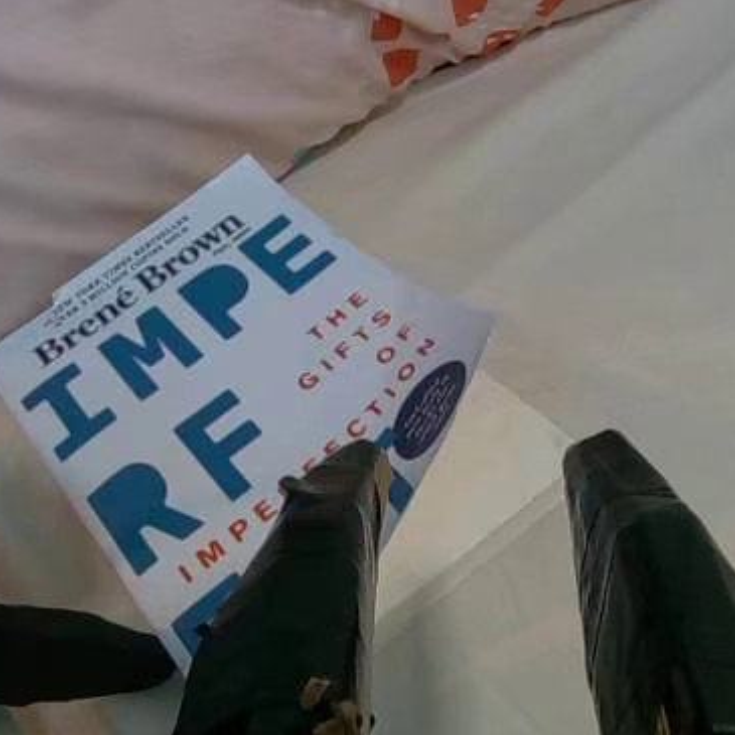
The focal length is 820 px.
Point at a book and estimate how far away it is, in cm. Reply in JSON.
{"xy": [228, 383], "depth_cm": 28.7}
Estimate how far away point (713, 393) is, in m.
0.30
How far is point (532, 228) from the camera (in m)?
0.37
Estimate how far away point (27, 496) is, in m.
0.28
